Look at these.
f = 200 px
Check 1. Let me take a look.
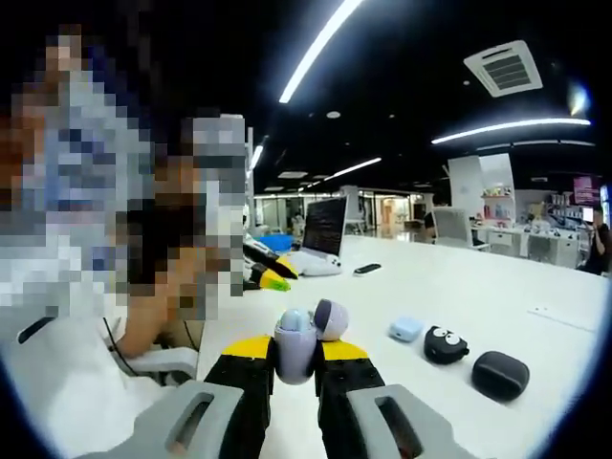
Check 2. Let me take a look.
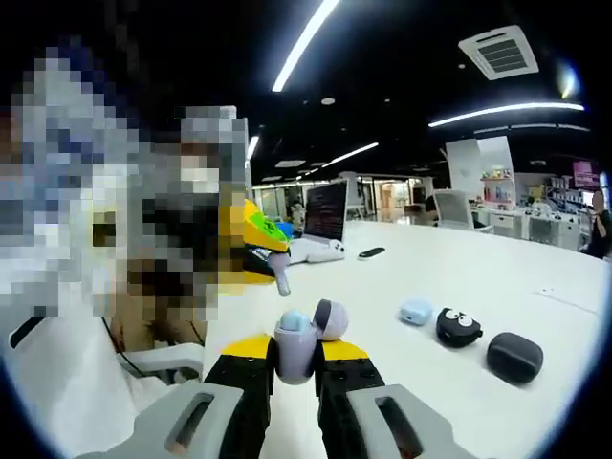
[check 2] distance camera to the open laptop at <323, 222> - 0.81 m.
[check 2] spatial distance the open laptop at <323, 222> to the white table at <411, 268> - 0.42 m.
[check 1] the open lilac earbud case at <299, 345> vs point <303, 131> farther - Point <303, 131>.
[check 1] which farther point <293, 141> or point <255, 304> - Point <293, 141>.
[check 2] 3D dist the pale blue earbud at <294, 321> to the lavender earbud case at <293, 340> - 0.01 m.
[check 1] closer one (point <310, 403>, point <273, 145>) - Point <310, 403>.
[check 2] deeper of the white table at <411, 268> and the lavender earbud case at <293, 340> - The white table.
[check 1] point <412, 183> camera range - 4.93 m.
